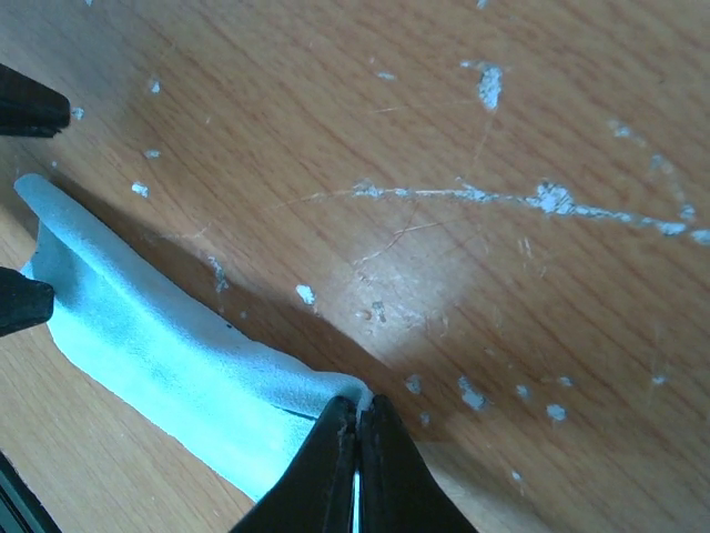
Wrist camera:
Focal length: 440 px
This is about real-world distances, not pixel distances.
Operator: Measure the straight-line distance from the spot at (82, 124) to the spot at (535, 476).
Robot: 14.3 cm
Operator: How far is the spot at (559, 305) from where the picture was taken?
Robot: 7.4 cm
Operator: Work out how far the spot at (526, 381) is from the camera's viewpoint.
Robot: 7.9 cm
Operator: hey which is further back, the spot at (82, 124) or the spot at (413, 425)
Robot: The spot at (82, 124)
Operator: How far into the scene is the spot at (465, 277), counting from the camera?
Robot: 8.0 cm
